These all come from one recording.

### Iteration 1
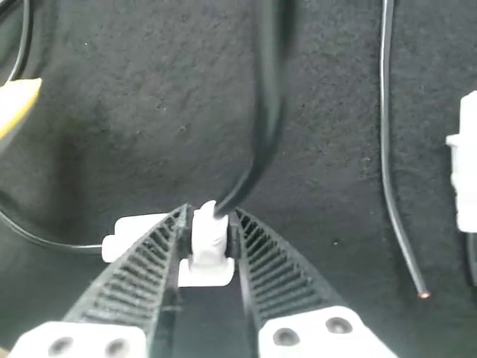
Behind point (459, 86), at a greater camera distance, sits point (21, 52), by 2.5 centimetres.

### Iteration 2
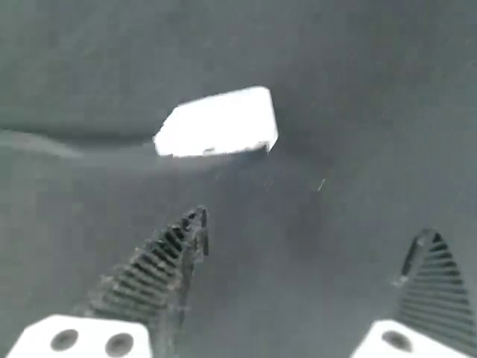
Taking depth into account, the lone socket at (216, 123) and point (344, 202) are 9.6 centimetres apart.

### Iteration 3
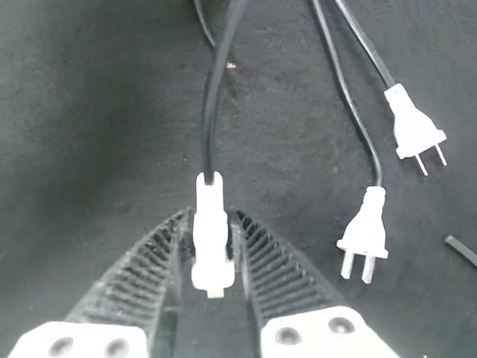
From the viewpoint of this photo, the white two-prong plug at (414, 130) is 18.9 centimetres away.

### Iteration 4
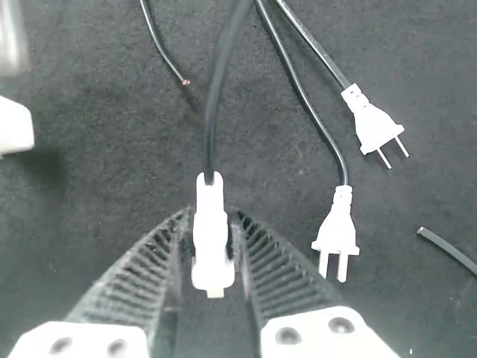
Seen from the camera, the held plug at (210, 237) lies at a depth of 12.3 centimetres.
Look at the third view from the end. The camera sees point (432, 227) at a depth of 22.2 centimetres.
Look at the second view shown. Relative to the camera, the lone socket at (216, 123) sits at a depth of 17.8 centimetres.
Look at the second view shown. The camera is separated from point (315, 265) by 21.7 centimetres.
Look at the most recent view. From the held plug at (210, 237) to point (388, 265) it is 12.0 centimetres.
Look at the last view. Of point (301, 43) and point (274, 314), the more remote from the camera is point (301, 43).
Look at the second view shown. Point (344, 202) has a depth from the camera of 21.2 centimetres.
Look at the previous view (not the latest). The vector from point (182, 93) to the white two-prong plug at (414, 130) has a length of 13.3 centimetres.
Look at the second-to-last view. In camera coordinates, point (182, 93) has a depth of 19.7 centimetres.
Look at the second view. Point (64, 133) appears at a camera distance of 17.4 centimetres.
